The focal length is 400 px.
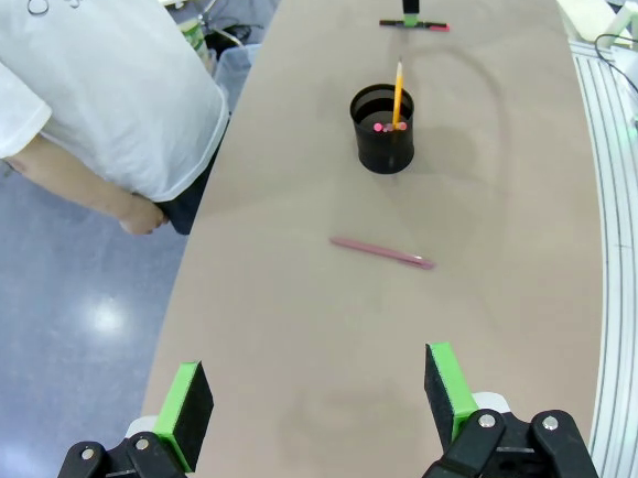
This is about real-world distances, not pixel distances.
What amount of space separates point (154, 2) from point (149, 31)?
0.207ft

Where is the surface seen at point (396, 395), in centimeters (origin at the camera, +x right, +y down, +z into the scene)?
(9.4, 18.9, 45.1)

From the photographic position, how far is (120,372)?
61.93 inches

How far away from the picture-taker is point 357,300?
0.51m

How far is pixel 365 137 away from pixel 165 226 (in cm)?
151.0

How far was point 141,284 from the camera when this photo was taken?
1706mm

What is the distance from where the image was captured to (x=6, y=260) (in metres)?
2.02

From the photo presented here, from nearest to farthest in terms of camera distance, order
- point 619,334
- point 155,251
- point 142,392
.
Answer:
point 619,334 → point 142,392 → point 155,251

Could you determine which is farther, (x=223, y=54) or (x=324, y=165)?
(x=223, y=54)

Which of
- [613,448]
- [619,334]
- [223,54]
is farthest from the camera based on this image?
[223,54]

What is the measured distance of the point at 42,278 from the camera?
1875 mm

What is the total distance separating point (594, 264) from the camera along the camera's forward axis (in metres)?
0.45

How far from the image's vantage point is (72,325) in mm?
1715

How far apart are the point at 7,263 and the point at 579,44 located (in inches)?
117.06

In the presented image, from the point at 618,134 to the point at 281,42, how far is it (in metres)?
0.72

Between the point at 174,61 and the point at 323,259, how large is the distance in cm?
41.8

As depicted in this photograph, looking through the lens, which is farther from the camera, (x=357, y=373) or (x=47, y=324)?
(x=47, y=324)

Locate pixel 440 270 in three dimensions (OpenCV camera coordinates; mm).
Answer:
(156, 40, 499)

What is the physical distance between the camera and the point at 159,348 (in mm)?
535

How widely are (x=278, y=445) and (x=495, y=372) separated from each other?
0.28 meters

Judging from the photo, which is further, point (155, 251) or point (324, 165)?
point (155, 251)

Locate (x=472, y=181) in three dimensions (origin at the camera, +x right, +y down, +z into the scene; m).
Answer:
(0.217, -0.082, 0.535)

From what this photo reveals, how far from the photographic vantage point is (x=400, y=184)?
21.84 inches
